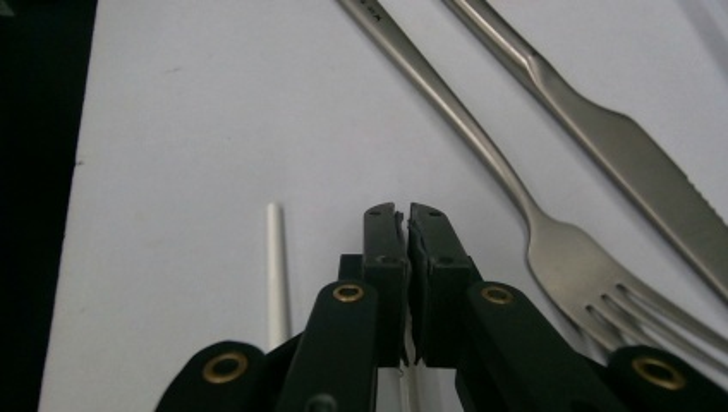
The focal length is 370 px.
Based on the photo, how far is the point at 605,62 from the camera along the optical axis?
5.45 inches

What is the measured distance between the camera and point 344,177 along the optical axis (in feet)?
0.392

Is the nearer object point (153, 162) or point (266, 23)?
point (153, 162)

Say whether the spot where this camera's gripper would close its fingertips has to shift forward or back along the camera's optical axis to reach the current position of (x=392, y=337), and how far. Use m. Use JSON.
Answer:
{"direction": "back", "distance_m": 0.041}

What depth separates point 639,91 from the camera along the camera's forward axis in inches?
5.27

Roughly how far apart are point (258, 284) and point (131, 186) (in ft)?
0.175

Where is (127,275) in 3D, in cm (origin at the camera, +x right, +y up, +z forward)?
(-6.8, -2.0, 10.7)

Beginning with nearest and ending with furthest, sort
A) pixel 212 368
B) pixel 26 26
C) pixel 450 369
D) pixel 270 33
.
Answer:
pixel 212 368, pixel 450 369, pixel 270 33, pixel 26 26

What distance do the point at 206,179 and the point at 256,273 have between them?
0.117ft

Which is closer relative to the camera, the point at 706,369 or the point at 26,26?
the point at 706,369

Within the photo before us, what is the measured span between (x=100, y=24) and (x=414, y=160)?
131mm

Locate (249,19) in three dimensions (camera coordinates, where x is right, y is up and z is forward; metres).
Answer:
(-0.044, 0.072, 0.144)

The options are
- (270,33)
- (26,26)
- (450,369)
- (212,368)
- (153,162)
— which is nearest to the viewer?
(212,368)

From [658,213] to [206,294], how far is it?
0.136 meters

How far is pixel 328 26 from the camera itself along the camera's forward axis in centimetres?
14.3

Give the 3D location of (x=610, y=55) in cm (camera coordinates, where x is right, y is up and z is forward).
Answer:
(9.3, 5.7, 14.0)

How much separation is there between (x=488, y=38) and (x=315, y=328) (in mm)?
126

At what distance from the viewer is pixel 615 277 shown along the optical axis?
10.6 cm

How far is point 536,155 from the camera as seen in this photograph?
123mm

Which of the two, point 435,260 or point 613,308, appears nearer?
point 435,260

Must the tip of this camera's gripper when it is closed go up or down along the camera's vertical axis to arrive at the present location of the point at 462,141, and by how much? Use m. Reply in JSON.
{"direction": "up", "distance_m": 0.028}

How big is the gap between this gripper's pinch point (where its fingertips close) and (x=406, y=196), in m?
0.012

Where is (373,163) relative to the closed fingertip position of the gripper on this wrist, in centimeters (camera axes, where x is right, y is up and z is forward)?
(-0.6, 2.0, 0.9)

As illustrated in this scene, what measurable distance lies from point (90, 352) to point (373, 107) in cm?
11.1

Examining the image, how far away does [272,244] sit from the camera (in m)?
0.111

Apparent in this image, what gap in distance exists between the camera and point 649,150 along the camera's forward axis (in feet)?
0.394

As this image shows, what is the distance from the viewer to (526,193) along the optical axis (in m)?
0.117
